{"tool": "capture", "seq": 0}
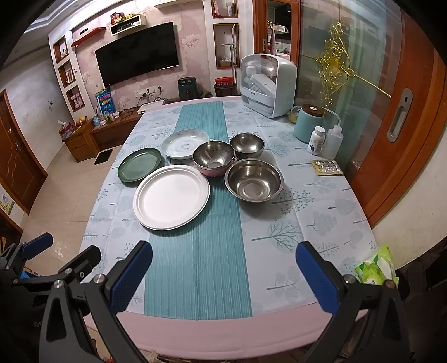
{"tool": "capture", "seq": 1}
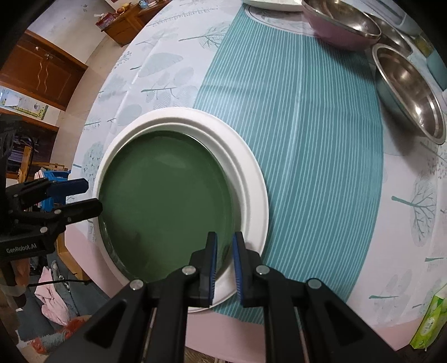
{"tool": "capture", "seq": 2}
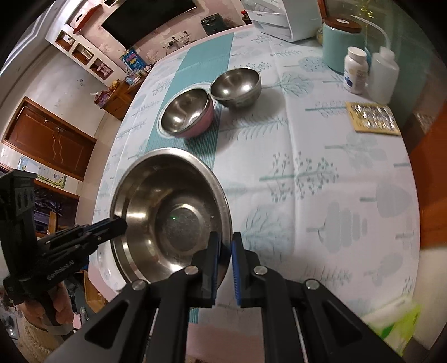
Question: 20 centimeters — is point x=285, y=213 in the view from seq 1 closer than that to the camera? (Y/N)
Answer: Y

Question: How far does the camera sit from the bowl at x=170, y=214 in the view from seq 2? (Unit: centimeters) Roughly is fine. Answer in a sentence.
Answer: The z-distance from the camera to the bowl at x=170, y=214 in the view from seq 2 is 18 centimeters.

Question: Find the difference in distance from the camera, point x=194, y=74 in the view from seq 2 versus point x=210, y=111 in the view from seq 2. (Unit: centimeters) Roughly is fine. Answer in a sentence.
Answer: The extra depth of point x=194, y=74 in the view from seq 2 over point x=210, y=111 in the view from seq 2 is 16 centimeters.

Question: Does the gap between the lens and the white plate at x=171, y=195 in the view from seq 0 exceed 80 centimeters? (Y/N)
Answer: N

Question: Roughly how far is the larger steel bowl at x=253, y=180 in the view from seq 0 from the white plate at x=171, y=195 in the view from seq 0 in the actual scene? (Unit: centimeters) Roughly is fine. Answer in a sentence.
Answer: The estimated distance from the white plate at x=171, y=195 in the view from seq 0 to the larger steel bowl at x=253, y=180 in the view from seq 0 is 23 centimeters.

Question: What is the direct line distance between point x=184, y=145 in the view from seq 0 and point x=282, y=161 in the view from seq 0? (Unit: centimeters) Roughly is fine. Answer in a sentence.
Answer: Point x=282, y=161 in the view from seq 0 lies at a distance from point x=184, y=145 in the view from seq 0 of about 35 centimeters.

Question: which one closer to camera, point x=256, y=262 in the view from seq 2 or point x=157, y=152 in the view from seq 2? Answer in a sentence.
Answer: Between point x=256, y=262 in the view from seq 2 and point x=157, y=152 in the view from seq 2, the one that comes first in depth is point x=256, y=262 in the view from seq 2.

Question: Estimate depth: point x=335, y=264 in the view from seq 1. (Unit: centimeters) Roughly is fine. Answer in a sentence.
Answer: The z-distance from the camera to point x=335, y=264 in the view from seq 1 is 13 centimeters.

